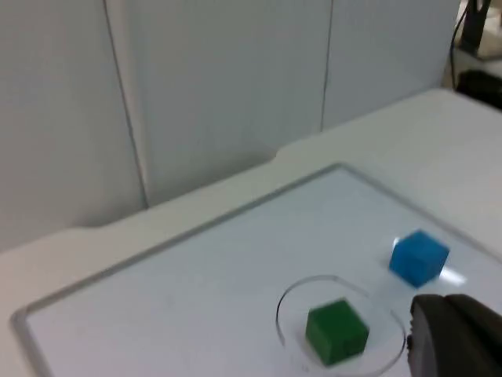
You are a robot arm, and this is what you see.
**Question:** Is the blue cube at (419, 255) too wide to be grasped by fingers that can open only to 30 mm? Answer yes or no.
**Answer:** Yes

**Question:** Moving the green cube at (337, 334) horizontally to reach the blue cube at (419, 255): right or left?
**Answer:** right

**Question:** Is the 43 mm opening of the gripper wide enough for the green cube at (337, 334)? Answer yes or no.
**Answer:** No

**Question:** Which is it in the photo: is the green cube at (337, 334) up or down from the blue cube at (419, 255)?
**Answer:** down

